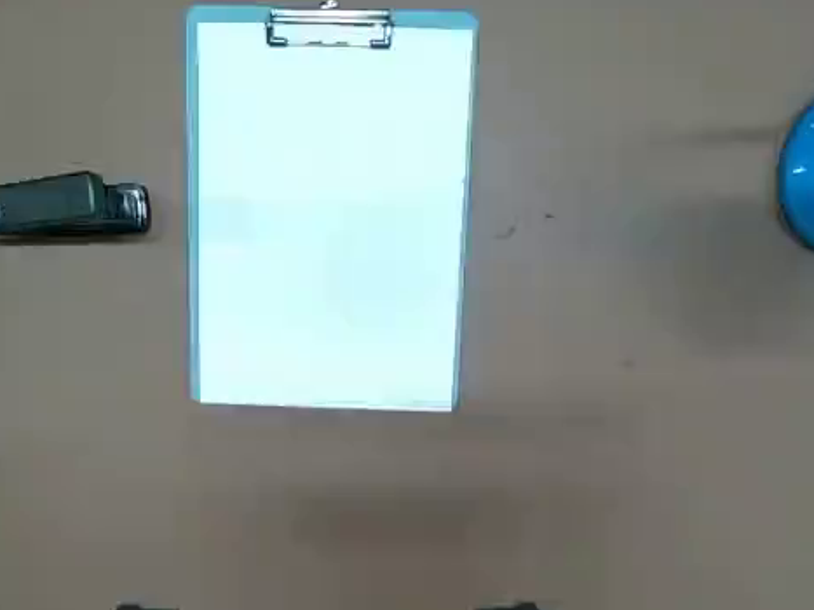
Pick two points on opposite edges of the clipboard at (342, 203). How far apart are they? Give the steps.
Physical span ≈ 22.1 cm
Edge pixels: (188, 199), (467, 208)
Span in the image = √((467 - 188)² + (208 - 199)²) = 279 px
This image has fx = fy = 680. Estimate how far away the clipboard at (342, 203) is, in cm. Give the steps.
Depth = focal length · physical span / span in the image = 680 · 22.1 / 279 = 53.9 cm
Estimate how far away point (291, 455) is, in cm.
57.4
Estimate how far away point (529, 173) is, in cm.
52.6
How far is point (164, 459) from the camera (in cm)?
57.7
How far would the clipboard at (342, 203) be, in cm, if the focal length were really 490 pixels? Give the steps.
Depth = focal length · physical span / span in the image = 490 · 22.1 / 279 = 38.8 cm
